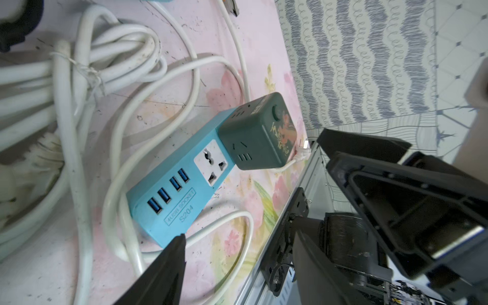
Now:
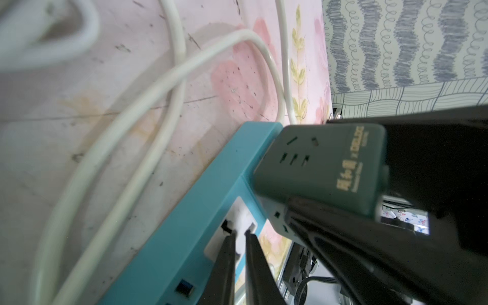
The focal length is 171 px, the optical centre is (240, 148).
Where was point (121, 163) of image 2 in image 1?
[156, 126]
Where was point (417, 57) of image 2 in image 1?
[364, 101]
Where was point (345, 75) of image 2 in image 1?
[316, 114]
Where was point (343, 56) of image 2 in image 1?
[313, 100]
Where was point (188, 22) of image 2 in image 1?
[196, 67]
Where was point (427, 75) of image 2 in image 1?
[375, 113]
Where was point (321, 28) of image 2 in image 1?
[290, 79]
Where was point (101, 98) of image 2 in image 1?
[152, 94]
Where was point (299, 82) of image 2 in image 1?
hidden
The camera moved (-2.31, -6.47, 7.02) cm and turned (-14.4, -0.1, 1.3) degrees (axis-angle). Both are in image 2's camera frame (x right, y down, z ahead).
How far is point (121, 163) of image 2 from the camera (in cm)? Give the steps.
Match in image 1: (156, 126)
Lens distortion: small
Without the rotation = (156, 126) rotated by (14.4, 0.1, -1.3) degrees = (150, 82)
Disparity in y = 82 - 163 = -81 px
Pixels from centre = 82 - 148 = -66 px
Depth = (focal length × move down - pixels from centre × move ahead) / disparity = (171 × (-6.47) - (-66) × 7.02) / (-81) = (-1106.37 - (-463.32)) / (-81) = -643.05 / (-81) = 7.9 cm
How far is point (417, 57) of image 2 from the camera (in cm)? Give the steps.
Match in image 1: (364, 101)
Lens distortion: small, but non-square pixels can throw off triangulation
Depth ≈ 33.2 cm
